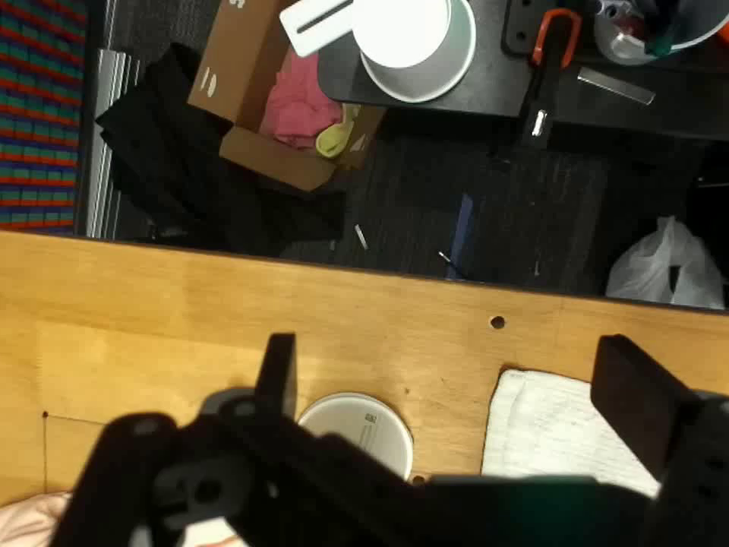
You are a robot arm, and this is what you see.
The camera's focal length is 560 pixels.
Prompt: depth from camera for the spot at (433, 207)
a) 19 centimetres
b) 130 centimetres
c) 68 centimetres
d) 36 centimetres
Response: b)

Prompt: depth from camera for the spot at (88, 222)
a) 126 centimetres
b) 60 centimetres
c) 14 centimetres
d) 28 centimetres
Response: a)

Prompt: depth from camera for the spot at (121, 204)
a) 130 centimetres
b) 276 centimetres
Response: a)

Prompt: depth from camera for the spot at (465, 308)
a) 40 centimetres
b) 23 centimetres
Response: a)

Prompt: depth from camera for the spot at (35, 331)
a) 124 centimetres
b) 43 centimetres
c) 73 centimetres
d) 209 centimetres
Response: b)

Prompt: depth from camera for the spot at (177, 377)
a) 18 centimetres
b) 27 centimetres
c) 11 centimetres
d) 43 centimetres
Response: d)

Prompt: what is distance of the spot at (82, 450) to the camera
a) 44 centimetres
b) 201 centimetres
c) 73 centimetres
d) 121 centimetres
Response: a)

